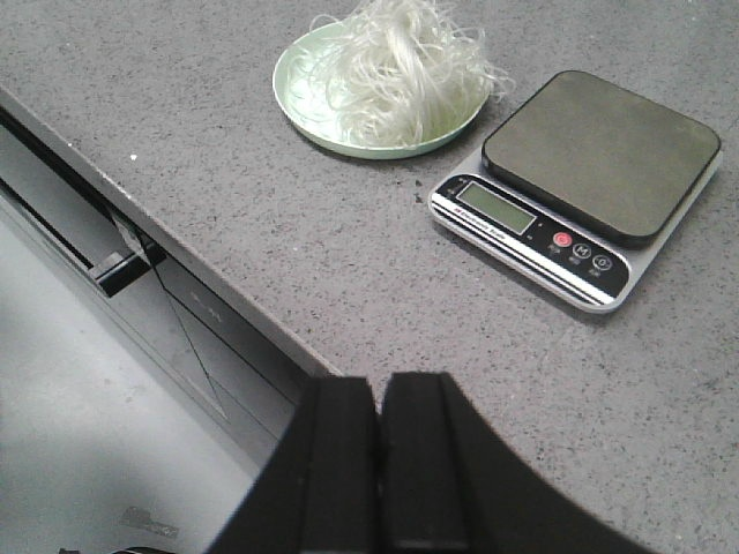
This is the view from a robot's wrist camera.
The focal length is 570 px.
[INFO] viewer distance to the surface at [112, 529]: 1.08 m
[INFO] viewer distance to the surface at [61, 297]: 1.39 m
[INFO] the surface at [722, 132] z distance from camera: 0.49 m
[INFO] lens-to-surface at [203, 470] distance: 1.15 m
